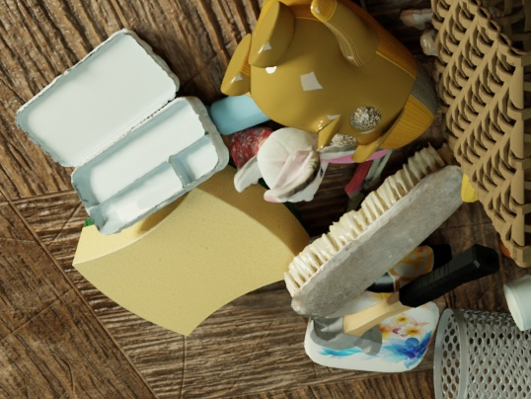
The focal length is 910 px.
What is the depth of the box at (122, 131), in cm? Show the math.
Edges: (73, 66), (176, 199)
True size ≈ 18.9 cm
Size in pixels = sqrt((176 - 73)^2 + (199 - 66)^2) = 168 px
Depth = focal length * true size / size in pixels = 910 * 18.9 / 168 = 102.4 cm
